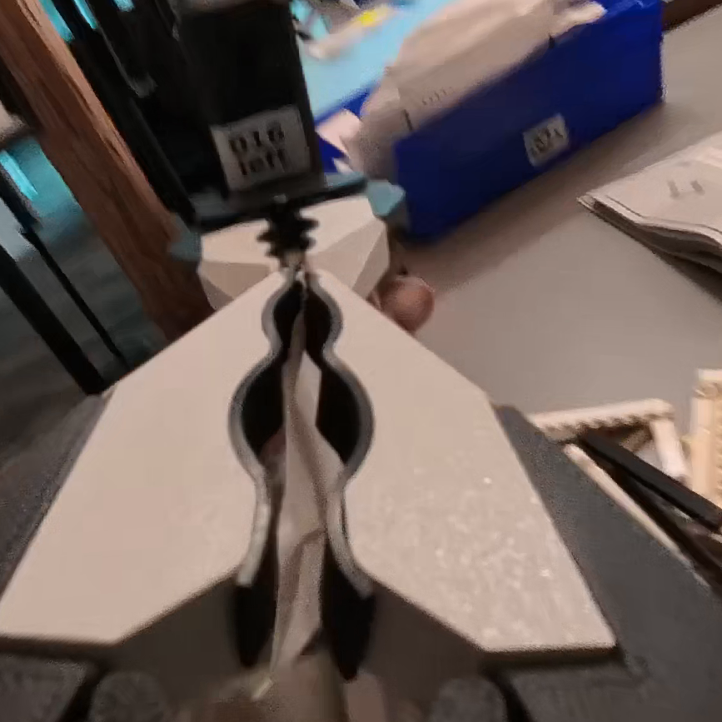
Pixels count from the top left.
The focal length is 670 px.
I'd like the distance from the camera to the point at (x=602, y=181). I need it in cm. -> 57.1 cm
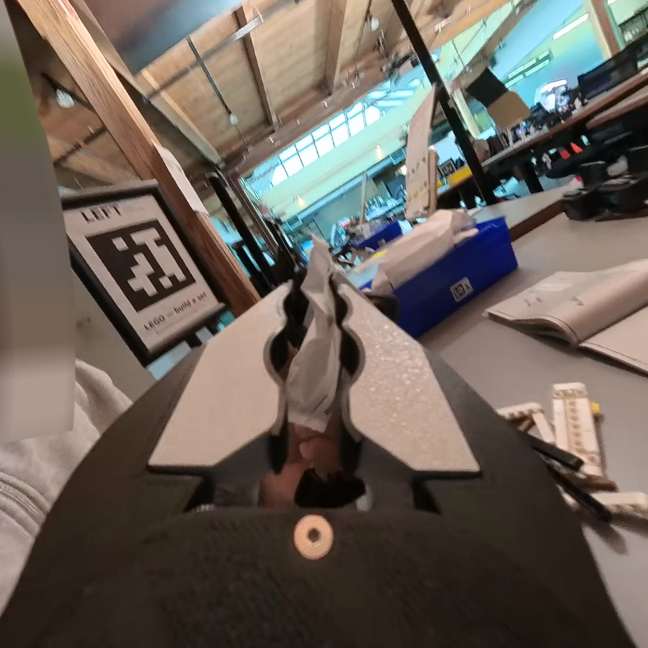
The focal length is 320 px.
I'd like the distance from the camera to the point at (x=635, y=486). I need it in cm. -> 21.7 cm
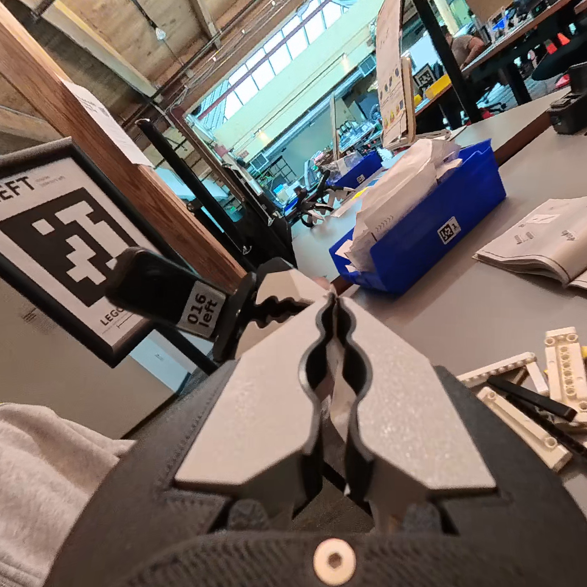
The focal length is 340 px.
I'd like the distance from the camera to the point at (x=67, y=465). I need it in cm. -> 35.7 cm
